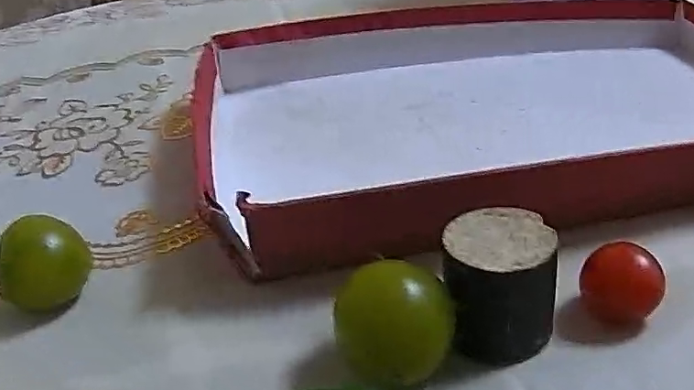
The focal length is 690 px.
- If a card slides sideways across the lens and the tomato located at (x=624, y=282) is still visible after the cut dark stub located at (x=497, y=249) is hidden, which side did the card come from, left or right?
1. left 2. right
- 1
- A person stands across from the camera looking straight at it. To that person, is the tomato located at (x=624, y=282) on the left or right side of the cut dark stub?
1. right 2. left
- 2
